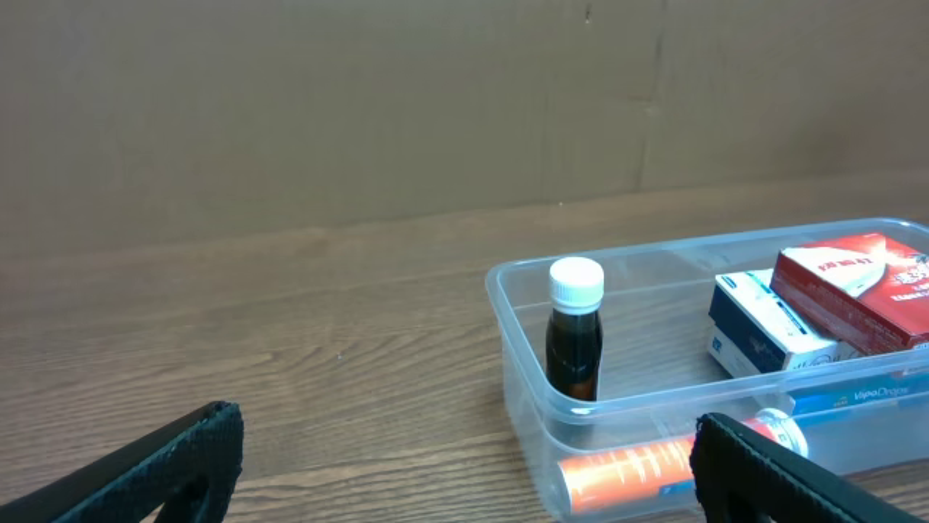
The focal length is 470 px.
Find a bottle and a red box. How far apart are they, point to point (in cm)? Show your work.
Bottle: pixel (575, 273), depth ≈ 25.7 cm
Red box: pixel (852, 278), depth ≈ 26.7 cm
Difference across the image ≈ 16.2 cm
Depth difference = 26.7 - 25.7 = 1.0 cm
Total distance = sqrt(difference across the image^2 + depth difference^2) = sqrt(16.2^2 + 1.0^2) = 16.2 cm
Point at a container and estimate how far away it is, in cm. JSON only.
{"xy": [653, 285], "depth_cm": 33.3}
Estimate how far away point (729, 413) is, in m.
0.216
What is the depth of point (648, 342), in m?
0.377
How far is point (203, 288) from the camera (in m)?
0.481
